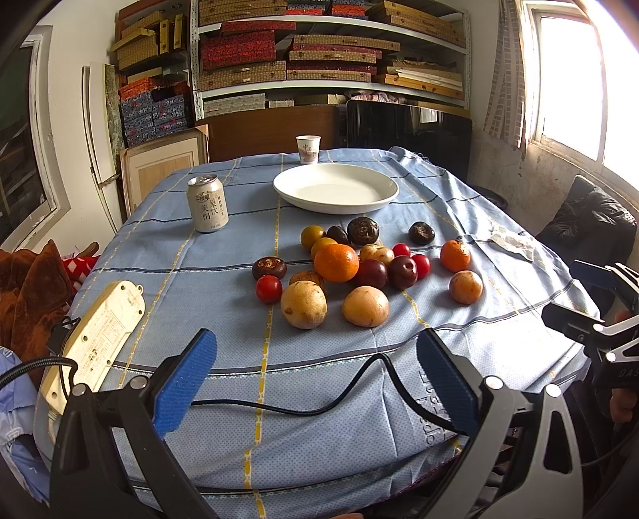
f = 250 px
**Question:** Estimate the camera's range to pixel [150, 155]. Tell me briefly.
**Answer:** Pixel [150, 155] lies at roughly 117.9 cm from the camera.

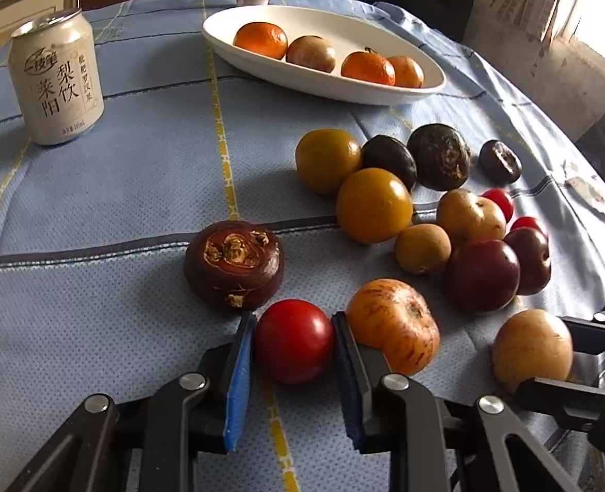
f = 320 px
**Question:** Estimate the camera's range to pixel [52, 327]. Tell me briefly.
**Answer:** Pixel [52, 327] lies at roughly 10.5 cm from the camera.

